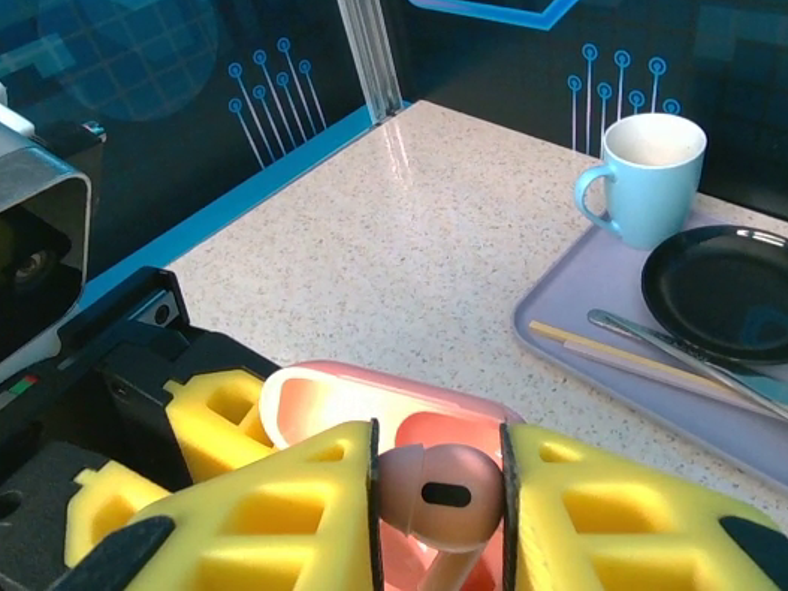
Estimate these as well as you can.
Destination is the pink earbud. Moving the blue mug there: closer to the camera or farther from the camera? closer
Tell me whether the pink earbud is left or right of the blue mug in the image. left
Take the pink earbud as the reference point: in the frame, is the blue mug up or down from it? up
